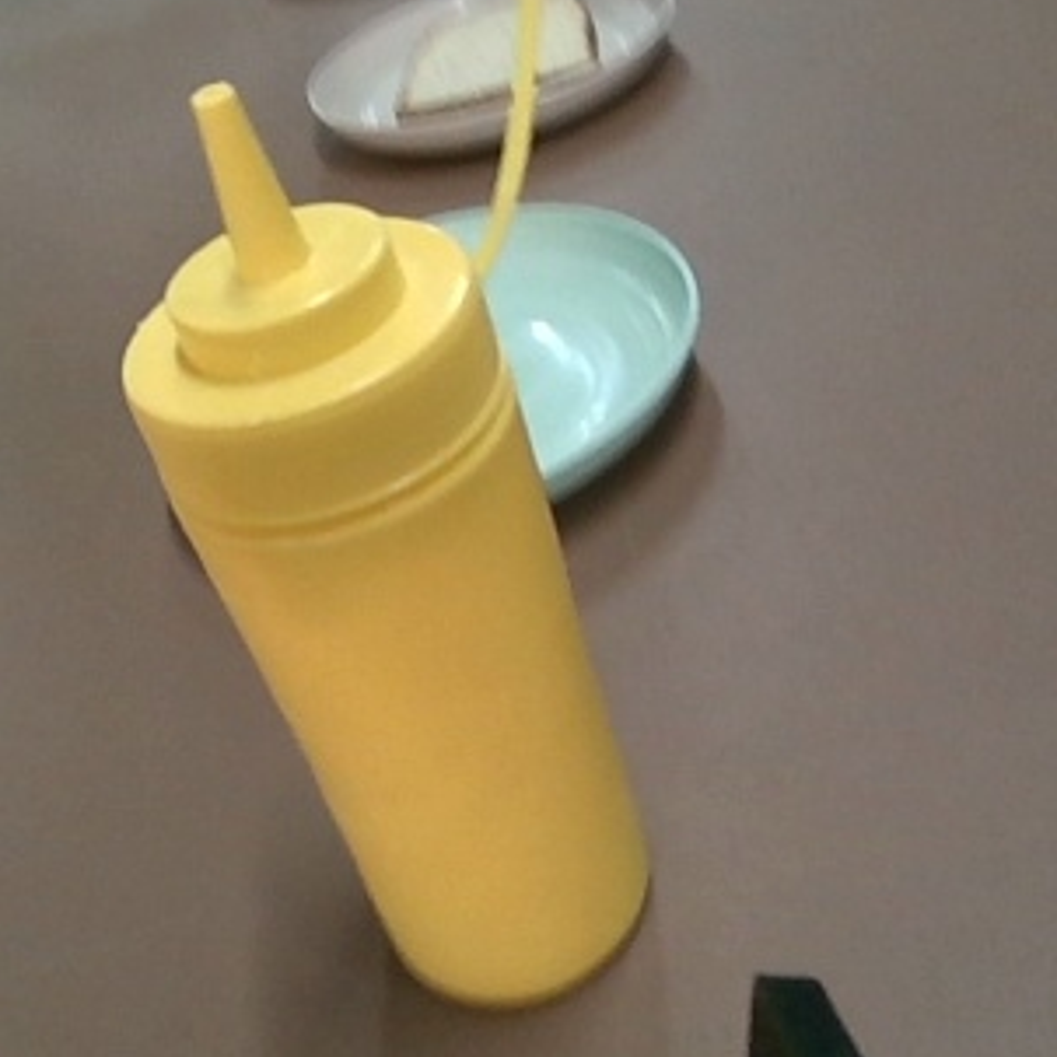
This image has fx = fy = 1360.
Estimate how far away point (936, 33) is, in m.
0.63
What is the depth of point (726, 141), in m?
0.60
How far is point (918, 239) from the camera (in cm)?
49.7
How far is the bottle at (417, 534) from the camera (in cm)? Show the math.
True size ≈ 5.8 cm
Edge pixels: (212, 580), (550, 505)
Size in the image = √((550 - 212)² + (580 - 505)²) = 346 px
Distance = focal length · true size / size in the image = 1360 · 5.8 / 346 = 22.8 cm
